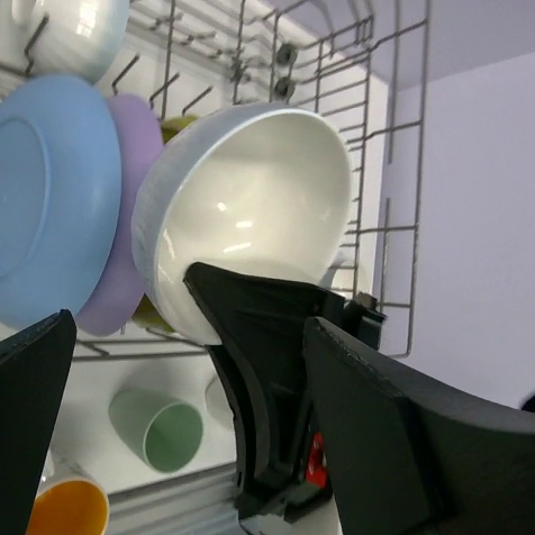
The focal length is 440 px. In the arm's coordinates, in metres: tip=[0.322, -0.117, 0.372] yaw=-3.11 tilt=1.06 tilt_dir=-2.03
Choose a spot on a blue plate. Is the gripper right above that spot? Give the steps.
Blue plate: at (38, 214)
Where the gripper would land: (11, 294)
Error right in the image ≈ 0.008 m
Error up in the image ≈ 0.054 m
Image right, in the arm's axes = (cos(yaw), sin(yaw)) = (cos(-3.11), sin(-3.11)) = (-1.000, -0.032)
Image up, in the arm's axes = (-sin(yaw), cos(yaw)) = (0.032, -1.000)
Move = error right × image right + error up × image up = 0.008 × (-1.000, -0.032) + 0.054 × (0.032, -1.000) = (-0.006, -0.054) m
Goal = tip + move = (0.322, -0.117) + (-0.006, -0.054) = (0.316, -0.171) m
Distance to move = √((-0.006)² + (-0.054)²) = 0.054 m
Lined up (within 0.02 m)? 0.054 ≥ 0.02, so no
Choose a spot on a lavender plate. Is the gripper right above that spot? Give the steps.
Lavender plate: at (130, 146)
Where the gripper would land: (11, 294)
Error right in the image ≈ 0.054 m
Error up in the image ≈ 0.099 m
Image right, in the arm's axes = (cos(yaw), sin(yaw)) = (cos(-3.11), sin(-3.11)) = (-1.000, -0.032)
Image up, in the arm's axes = (-sin(yaw), cos(yaw)) = (0.032, -1.000)
Move = error right × image right + error up × image up = 0.054 × (-1.000, -0.032) + 0.099 × (0.032, -1.000) = (-0.051, -0.101) m
Goal = tip + move = (0.322, -0.117) + (-0.051, -0.101) = (0.271, -0.218) m
Distance to move = √((-0.051)² + (-0.101)²) = 0.113 m
Lined up (within 0.02 m)? 0.113 ≥ 0.02, so no
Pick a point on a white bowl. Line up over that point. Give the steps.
White bowl: at (72, 28)
Where the gripper would land: (11, 294)
Error right in the image ≈ 0.053 m
Error up in the image ≈ 0.218 m
Image right, in the arm's axes = (cos(yaw), sin(yaw)) = (cos(-3.11), sin(-3.11)) = (-1.000, -0.032)
Image up, in the arm's axes = (-sin(yaw), cos(yaw)) = (0.032, -1.000)
Move = error right × image right + error up × image up = 0.053 × (-1.000, -0.032) + 0.218 × (0.032, -1.000) = (-0.046, -0.220) m
Goal = tip + move = (0.322, -0.117) + (-0.046, -0.220) = (0.276, -0.337) m
Distance to move = √((-0.046)² + (-0.220)²) = 0.225 m
Lined up before the move (within 0.02 m)? 0.225 ≥ 0.02, so no
